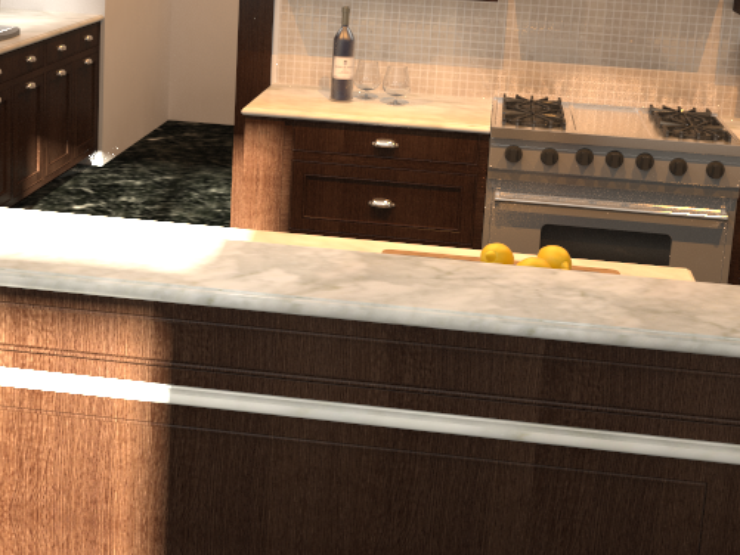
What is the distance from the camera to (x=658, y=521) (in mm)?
2279

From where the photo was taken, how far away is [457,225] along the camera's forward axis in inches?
195

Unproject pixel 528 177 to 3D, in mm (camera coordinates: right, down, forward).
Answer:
(582, -369, 4818)

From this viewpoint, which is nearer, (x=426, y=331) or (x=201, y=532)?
(x=426, y=331)

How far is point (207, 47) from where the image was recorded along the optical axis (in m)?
9.04

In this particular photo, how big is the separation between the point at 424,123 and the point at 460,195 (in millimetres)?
309

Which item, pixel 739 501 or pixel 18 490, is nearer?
pixel 739 501

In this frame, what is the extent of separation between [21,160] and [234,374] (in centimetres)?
454

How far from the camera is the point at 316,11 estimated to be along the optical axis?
536 cm

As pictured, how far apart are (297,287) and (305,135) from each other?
270 centimetres

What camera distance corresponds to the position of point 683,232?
4847 millimetres

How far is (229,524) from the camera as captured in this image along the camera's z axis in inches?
93.3

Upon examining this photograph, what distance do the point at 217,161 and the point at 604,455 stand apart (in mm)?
6031

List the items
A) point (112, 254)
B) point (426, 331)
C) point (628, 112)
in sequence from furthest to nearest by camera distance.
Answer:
point (628, 112) → point (112, 254) → point (426, 331)

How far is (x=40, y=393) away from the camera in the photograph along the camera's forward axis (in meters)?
2.33

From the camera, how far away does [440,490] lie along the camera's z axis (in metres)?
2.31

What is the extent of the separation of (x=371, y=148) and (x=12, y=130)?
7.40 feet

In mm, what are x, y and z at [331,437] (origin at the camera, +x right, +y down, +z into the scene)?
(-67, 273, 2290)

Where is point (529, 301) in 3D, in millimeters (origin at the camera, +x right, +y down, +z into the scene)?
(273, 40, 2266)

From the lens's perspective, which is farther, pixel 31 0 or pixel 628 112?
pixel 31 0

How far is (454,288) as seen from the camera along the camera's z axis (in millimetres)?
2309

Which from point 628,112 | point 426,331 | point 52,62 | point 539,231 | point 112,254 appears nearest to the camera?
point 426,331

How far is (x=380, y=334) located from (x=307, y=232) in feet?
9.24
